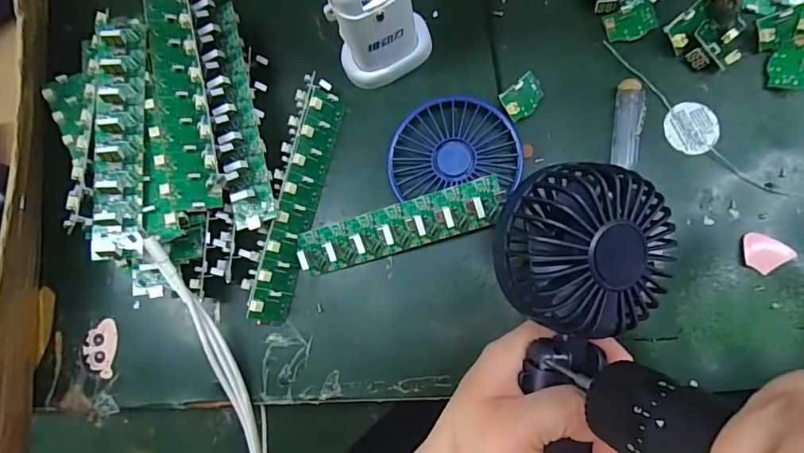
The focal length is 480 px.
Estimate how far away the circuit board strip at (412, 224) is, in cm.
31.3
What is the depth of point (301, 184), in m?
0.32
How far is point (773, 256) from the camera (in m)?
0.29
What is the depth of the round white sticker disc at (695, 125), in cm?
30.8
